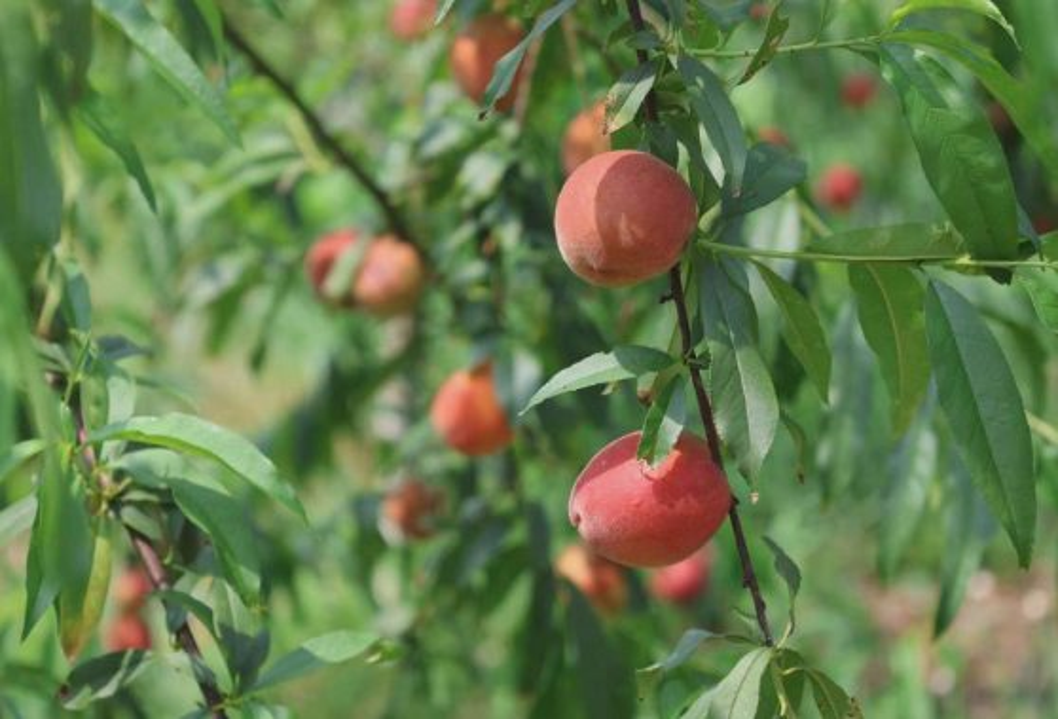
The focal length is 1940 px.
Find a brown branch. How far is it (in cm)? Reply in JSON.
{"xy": [323, 133], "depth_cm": 149.4}
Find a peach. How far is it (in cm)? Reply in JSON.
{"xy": [649, 503], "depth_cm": 85.8}
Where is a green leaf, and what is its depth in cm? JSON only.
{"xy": [983, 410], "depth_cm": 82.4}
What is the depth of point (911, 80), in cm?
83.8
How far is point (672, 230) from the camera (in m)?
0.836
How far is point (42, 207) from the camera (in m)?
0.613
